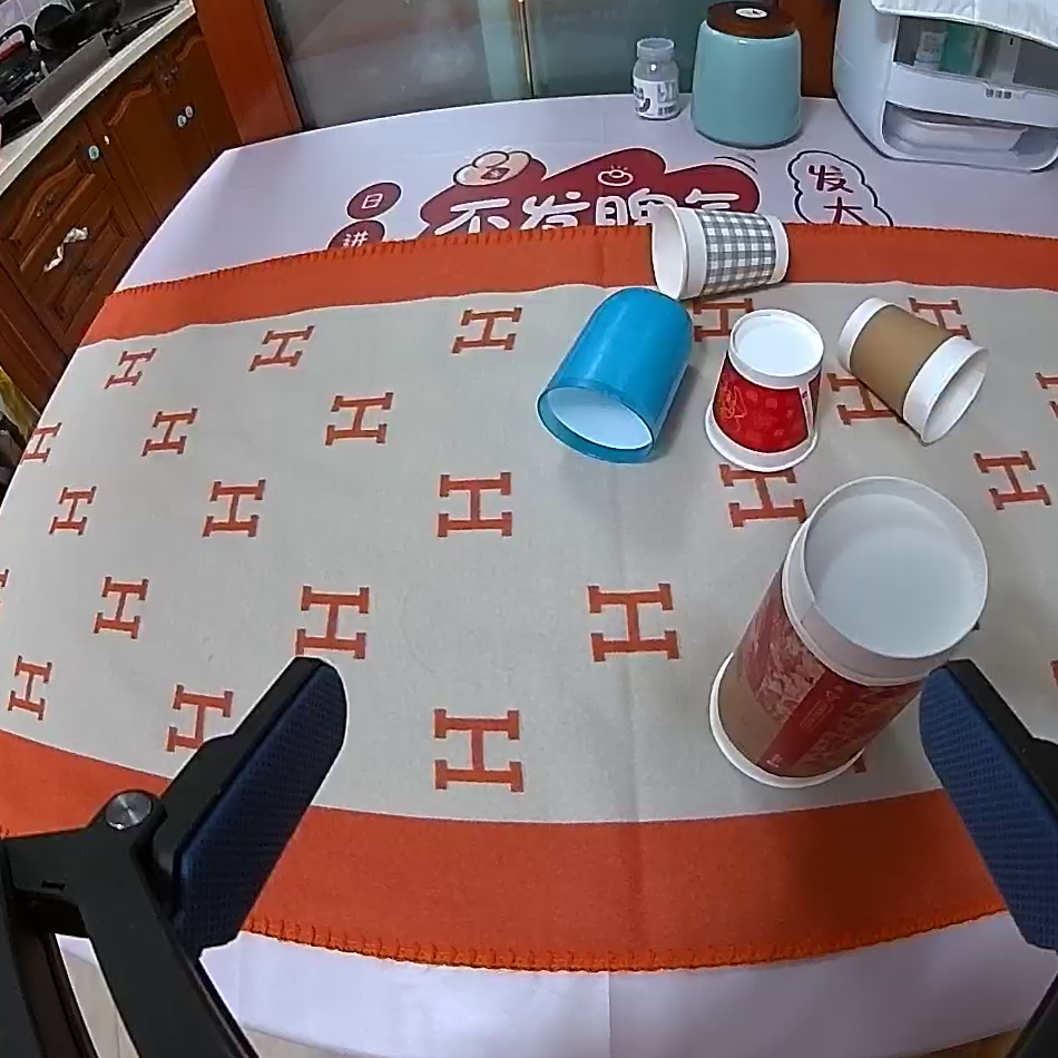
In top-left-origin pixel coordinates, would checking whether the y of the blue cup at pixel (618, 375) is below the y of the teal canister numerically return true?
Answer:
No
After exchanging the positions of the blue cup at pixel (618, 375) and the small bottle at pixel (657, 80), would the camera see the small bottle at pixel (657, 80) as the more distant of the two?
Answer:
No
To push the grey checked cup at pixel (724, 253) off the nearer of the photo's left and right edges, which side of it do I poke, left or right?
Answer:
Left
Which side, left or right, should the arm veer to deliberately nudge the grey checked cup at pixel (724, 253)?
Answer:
Right
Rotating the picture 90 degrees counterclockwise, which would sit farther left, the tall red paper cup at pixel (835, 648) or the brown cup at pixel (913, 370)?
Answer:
The brown cup
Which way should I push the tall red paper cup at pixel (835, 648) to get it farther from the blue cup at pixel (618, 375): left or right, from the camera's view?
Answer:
Right
